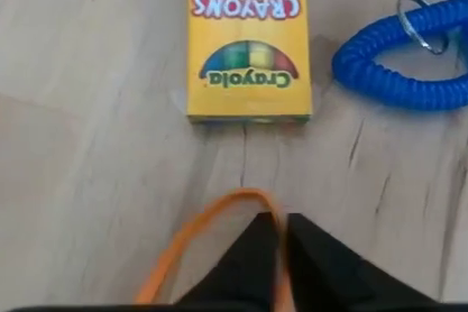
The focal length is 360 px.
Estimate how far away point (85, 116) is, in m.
0.093
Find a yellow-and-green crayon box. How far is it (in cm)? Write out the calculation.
Location: (248, 38)
Endpoints: (189, 41), (308, 41)
Size in pixels = 308 - 189 = 119 px
Physical size ~ 3.0 cm
Depth = focal length * physical size / size in pixels = 360 * 3.0 / 119 = 9.1 cm
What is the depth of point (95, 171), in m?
0.091
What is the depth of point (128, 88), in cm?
9.5
